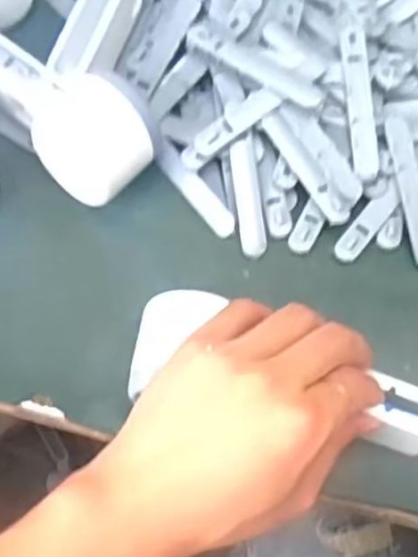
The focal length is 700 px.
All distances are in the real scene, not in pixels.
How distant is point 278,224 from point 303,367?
0.494 ft

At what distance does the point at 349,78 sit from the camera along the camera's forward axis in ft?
1.464

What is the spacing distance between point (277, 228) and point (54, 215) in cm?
13.5

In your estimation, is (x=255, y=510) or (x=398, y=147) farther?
(x=398, y=147)

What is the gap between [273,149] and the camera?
1.452 ft

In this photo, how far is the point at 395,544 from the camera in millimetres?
457

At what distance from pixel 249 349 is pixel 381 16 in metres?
0.273

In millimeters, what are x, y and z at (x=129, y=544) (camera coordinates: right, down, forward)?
(-33, 111, 278)

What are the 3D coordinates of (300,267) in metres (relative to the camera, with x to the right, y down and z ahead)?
(0.056, -0.006, 0.428)

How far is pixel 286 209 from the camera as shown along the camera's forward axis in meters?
0.433

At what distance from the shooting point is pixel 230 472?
0.280m

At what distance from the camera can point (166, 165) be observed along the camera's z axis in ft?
1.442

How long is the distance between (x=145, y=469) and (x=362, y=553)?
22.8 centimetres

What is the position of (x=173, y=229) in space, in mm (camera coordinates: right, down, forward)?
(-22, -28, 431)

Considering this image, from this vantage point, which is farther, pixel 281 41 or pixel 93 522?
pixel 281 41

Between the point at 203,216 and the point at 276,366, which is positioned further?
the point at 203,216

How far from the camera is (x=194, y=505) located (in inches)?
11.09

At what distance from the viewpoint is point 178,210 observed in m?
0.435

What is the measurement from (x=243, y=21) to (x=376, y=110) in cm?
10.3

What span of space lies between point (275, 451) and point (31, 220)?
0.228 metres

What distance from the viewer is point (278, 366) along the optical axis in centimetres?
29.5
